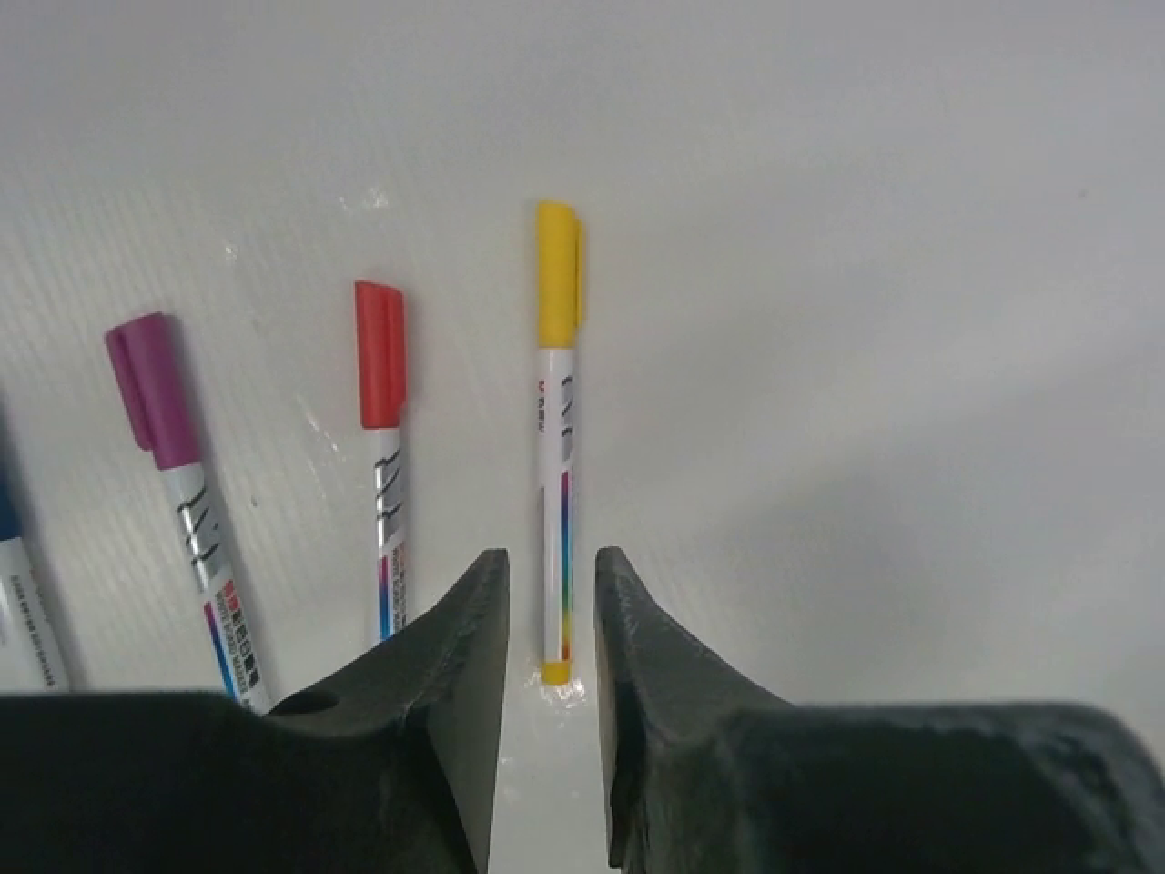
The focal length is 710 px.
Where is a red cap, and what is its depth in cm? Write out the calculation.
Location: (377, 301)
Endpoints: (379, 284), (385, 426)
Size in pixels = sqrt((385 - 379)^2 + (426 - 284)^2) = 142 px
Physical size: about 3.9 cm
Distance = focal length * physical size / size in pixels = 710 * 3.9 / 142 = 19.5 cm
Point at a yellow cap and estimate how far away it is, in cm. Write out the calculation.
Location: (559, 228)
Endpoints: (560, 204), (560, 346)
Size in pixels = 346 - 204 = 142 px
Physical size: about 4.0 cm
Distance = focal length * physical size / size in pixels = 710 * 4.0 / 142 = 20.0 cm
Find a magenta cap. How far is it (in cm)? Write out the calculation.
Location: (139, 345)
Endpoints: (134, 319), (169, 468)
Size in pixels = sqrt((169 - 134)^2 + (468 - 319)^2) = 153 px
Physical size: about 4.0 cm
Distance = focal length * physical size / size in pixels = 710 * 4.0 / 153 = 18.6 cm
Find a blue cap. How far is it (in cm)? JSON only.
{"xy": [10, 523], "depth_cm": 18.3}
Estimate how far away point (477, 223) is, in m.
0.206
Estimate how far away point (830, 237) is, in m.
0.226
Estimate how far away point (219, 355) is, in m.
0.195
